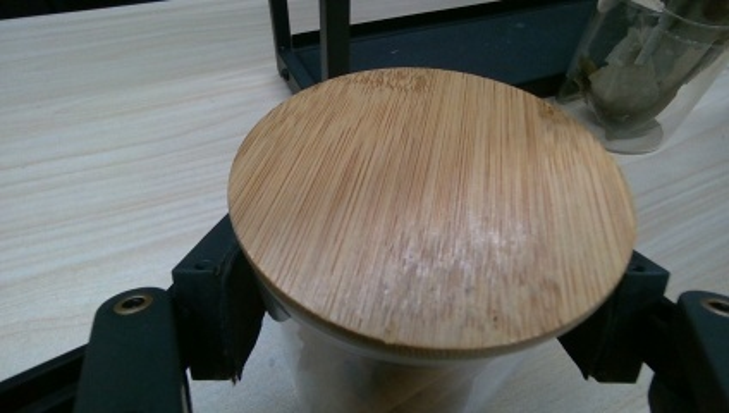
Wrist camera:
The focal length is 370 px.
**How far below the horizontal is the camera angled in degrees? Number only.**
47

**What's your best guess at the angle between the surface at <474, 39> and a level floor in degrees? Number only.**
3

